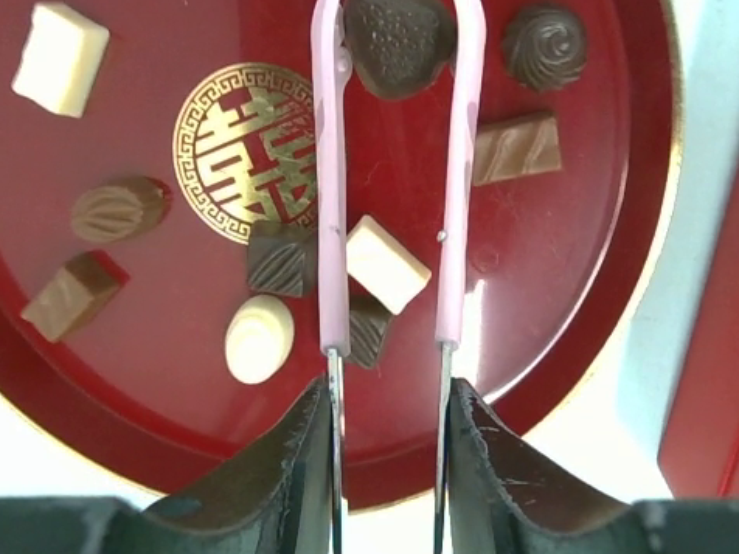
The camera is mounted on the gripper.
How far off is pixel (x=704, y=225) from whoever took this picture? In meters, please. roughly 0.229 m
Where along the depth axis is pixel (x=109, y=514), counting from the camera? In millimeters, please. roughly 36 mm
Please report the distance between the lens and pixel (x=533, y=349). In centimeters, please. roughly 24.7 cm
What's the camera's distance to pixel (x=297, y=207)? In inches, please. roughly 9.7 in
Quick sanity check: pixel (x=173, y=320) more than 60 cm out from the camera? no
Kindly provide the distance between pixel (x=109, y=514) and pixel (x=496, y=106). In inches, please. roughly 8.4 in
